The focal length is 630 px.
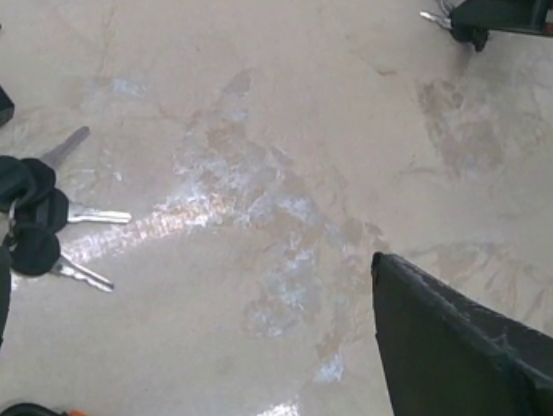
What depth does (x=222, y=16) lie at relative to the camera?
418 millimetres

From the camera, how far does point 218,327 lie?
1.187ft

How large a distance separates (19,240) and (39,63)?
10.7cm

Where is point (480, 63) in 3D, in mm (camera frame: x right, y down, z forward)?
(172, -123, 536)

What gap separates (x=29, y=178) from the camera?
0.309 meters

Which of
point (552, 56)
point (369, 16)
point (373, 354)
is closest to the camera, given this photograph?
point (373, 354)

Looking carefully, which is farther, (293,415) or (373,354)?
(373,354)

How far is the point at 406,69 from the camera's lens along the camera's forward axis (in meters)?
0.490

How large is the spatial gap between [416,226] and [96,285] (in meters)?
0.232

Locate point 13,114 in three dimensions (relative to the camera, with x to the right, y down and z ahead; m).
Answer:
(-0.140, -0.049, 0.317)

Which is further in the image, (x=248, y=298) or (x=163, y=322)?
(x=248, y=298)

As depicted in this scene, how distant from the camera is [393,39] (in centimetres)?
49.3

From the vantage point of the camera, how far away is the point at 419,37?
50.8 cm

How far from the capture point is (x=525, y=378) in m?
0.082

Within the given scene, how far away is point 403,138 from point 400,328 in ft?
1.167

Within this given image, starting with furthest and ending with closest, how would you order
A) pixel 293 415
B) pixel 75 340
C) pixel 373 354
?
pixel 373 354 > pixel 293 415 > pixel 75 340

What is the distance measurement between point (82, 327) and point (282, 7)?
10.35 inches

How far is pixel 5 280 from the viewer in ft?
0.466

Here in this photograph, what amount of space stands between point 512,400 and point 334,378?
31.7 centimetres

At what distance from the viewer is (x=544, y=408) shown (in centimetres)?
7.6

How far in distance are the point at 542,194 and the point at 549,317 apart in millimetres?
101

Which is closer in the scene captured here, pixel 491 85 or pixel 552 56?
pixel 491 85

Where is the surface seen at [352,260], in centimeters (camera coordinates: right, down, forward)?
(4.9, 3.3, 42.0)
